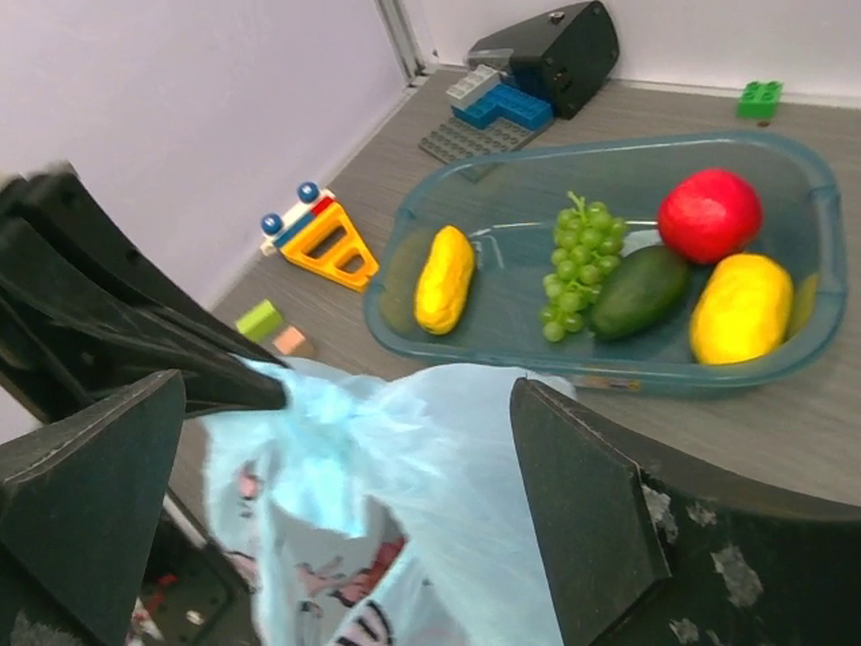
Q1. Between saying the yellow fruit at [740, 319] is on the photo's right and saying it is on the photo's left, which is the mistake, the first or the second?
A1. the second

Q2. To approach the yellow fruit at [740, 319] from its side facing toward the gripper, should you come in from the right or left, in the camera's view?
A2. left

